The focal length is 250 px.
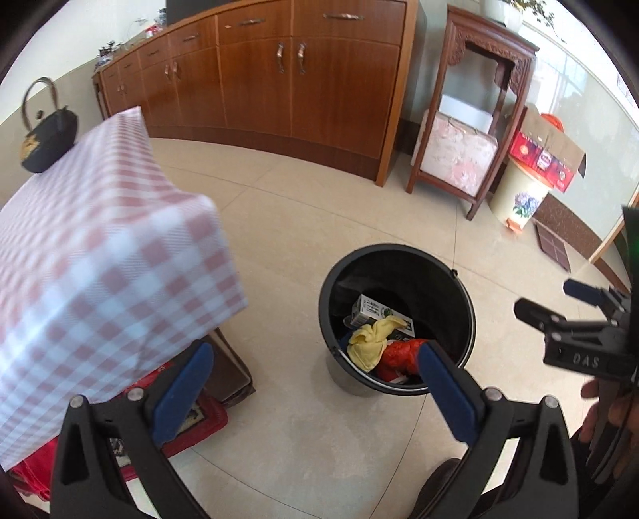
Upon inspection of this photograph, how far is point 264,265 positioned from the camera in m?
0.653

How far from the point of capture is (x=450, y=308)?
36.6 cm

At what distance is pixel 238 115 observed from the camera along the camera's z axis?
3.028 feet

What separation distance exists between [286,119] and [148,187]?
2.947 feet

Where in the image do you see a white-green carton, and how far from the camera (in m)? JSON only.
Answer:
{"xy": [370, 310], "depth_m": 0.437}

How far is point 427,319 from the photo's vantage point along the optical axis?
0.438m

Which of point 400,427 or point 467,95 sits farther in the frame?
point 467,95

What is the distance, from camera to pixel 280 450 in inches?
15.29

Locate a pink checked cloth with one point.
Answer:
[92, 248]

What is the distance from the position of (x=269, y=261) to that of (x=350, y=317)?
0.289 metres

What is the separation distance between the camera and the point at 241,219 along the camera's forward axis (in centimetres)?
76.1

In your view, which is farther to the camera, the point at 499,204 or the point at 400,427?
the point at 499,204

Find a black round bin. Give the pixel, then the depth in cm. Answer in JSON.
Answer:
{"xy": [463, 294], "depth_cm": 33.2}

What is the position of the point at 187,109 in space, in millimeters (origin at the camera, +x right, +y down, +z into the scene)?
(-686, -894, 988)

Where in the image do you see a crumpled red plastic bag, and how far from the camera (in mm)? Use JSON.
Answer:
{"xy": [401, 354], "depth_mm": 357}

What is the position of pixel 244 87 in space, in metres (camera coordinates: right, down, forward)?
(-0.289, -0.784, 0.790)

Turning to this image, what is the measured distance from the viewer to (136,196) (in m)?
0.129

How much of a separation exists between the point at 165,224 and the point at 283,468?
486 millimetres

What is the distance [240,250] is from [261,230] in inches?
3.87

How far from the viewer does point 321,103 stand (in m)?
0.739

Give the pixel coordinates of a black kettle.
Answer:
(46, 136)

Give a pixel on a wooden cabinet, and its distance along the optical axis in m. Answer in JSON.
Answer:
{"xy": [304, 72], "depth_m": 0.658}

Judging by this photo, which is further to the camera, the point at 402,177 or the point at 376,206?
the point at 402,177
